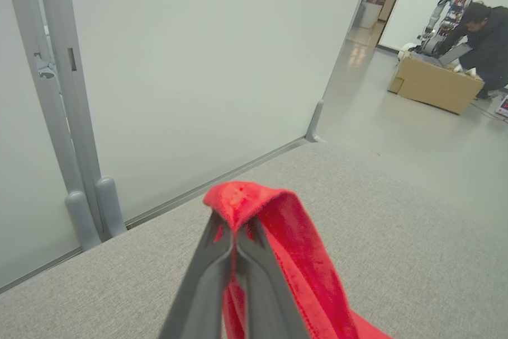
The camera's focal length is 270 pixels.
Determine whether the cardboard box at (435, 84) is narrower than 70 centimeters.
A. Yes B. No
A. Yes
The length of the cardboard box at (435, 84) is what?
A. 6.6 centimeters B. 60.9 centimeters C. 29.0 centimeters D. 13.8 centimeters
B. 60.9 centimeters
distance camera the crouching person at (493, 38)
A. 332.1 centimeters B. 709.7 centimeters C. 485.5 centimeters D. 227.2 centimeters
D. 227.2 centimeters
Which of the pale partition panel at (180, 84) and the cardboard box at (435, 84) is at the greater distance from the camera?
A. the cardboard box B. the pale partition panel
A. the cardboard box
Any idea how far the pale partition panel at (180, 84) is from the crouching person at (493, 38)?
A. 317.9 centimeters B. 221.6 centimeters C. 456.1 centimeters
A. 317.9 centimeters
